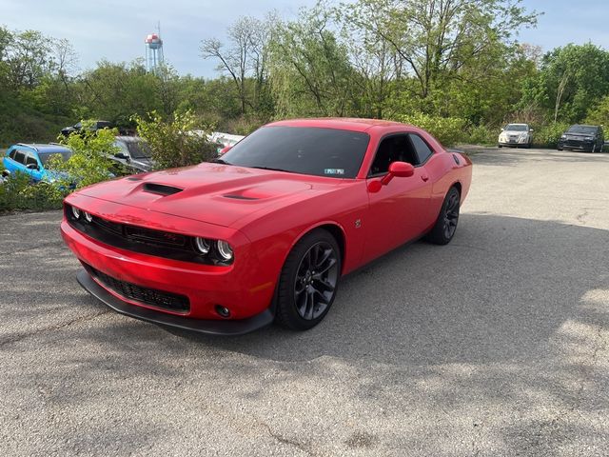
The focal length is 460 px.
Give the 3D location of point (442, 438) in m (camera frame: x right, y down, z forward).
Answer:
(0.67, 1.02, 2.26)

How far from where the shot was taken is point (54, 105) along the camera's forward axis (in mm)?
40781

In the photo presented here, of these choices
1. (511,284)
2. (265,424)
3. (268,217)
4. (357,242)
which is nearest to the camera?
(265,424)

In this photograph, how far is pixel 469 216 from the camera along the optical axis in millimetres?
7453

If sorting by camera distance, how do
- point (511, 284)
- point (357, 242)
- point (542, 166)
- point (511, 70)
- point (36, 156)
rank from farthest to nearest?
point (511, 70) → point (542, 166) → point (36, 156) → point (511, 284) → point (357, 242)

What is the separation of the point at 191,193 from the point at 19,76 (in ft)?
159

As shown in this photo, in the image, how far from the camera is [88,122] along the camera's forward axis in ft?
22.8

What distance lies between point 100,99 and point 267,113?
15.7 m

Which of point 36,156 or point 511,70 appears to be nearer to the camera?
point 36,156

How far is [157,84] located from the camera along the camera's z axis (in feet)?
139

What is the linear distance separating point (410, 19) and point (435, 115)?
5.04 metres

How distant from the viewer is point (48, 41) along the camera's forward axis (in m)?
43.3

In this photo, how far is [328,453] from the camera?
2.13 m

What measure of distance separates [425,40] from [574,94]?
4593 centimetres

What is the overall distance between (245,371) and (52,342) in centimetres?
132

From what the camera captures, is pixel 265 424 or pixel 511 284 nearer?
pixel 265 424

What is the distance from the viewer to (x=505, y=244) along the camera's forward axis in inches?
229

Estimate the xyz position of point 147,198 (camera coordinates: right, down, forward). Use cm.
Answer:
(-104, -20, 309)

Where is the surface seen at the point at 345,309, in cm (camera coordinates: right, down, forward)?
(33, 65, 371)

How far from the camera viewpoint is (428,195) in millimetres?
4867

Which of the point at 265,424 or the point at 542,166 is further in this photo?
the point at 542,166

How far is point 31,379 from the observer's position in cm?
260

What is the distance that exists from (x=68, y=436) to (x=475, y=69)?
2537cm
